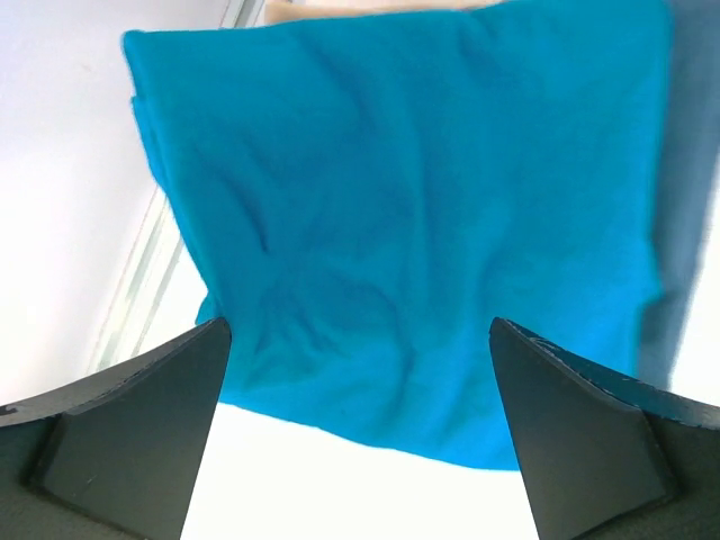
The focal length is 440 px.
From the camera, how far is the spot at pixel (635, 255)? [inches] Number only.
8
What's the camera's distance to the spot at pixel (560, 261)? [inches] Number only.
8
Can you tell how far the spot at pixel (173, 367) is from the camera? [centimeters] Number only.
11
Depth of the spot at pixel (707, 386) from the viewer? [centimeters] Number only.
26
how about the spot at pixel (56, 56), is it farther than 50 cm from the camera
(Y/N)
N.
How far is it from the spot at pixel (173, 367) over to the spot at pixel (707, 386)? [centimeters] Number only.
30
